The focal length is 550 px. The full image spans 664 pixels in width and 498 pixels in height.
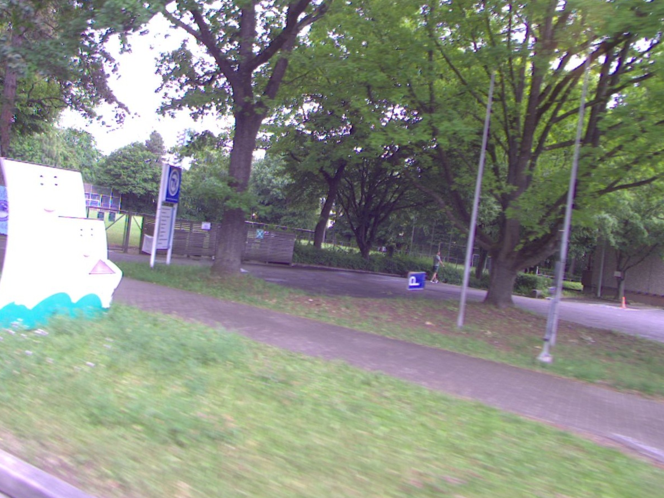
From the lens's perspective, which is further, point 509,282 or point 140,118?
point 140,118

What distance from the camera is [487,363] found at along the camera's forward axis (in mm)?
9331

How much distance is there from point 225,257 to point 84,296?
8.00m

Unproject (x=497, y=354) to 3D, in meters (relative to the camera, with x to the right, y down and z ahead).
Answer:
(3.01, 1.87, 10.35)

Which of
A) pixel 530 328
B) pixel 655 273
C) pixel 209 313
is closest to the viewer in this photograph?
pixel 209 313

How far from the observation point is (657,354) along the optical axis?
43.1 feet

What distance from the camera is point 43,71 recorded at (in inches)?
357

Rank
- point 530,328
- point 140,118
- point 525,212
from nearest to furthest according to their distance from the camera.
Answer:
point 530,328
point 525,212
point 140,118

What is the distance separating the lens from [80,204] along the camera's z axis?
6385mm

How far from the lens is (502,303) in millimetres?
16893

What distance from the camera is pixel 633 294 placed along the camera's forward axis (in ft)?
109

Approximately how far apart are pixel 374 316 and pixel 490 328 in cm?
302

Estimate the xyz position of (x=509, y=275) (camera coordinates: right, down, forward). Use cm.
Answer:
(535, 78, 1700)

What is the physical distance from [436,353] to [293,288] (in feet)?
25.0

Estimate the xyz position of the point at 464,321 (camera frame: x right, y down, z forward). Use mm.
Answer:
(3225, 1707, 13755)

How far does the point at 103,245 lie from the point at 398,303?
32.0 ft

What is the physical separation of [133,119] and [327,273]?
1097 cm

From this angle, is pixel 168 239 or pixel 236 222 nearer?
pixel 236 222

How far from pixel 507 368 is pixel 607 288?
2887 cm

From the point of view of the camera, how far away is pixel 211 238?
2454 cm

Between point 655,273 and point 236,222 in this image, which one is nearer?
point 236,222

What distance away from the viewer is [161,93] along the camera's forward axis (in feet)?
60.2

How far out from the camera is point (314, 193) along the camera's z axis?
3231 cm
